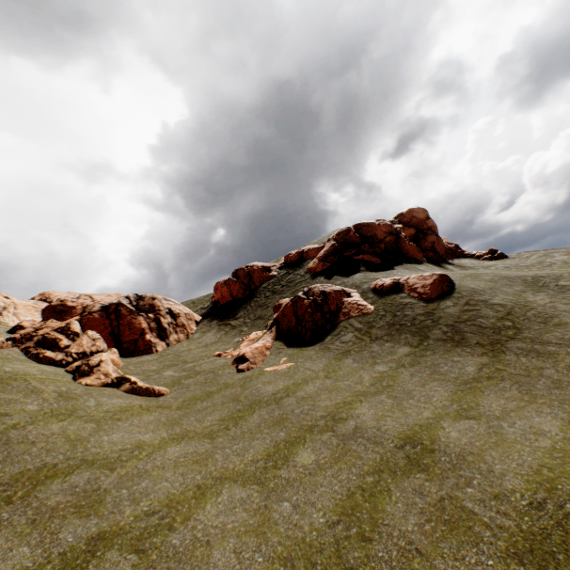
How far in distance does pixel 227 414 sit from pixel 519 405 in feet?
34.5

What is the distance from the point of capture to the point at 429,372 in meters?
13.0

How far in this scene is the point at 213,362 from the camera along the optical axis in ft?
64.6

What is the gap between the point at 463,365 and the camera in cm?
1281

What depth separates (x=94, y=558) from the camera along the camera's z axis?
653cm

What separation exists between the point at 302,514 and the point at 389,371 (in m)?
8.05

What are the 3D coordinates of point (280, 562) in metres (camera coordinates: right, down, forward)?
(-0.08, 5.63, 6.14)

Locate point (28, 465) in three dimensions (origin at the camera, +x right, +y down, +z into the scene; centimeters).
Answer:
(-767, 541, 914)

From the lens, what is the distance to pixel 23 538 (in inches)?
277

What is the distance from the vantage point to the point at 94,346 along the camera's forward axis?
61.4ft

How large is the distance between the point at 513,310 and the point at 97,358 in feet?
71.7

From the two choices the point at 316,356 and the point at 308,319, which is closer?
the point at 316,356

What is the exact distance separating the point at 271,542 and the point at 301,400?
6.17 metres

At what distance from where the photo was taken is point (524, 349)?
12.5 m

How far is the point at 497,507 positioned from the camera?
20.9ft

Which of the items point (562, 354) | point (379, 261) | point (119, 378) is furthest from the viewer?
point (379, 261)

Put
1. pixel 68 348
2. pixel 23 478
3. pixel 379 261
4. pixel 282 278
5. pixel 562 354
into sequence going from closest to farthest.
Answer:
pixel 23 478
pixel 562 354
pixel 68 348
pixel 379 261
pixel 282 278

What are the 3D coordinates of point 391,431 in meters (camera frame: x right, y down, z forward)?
(3.32, 4.55, 9.34)

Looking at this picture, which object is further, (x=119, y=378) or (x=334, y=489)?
(x=119, y=378)

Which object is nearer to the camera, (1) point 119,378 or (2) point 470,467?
(2) point 470,467

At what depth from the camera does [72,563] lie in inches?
254

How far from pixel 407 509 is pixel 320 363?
30.7 feet

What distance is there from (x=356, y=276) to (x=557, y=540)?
65.3ft
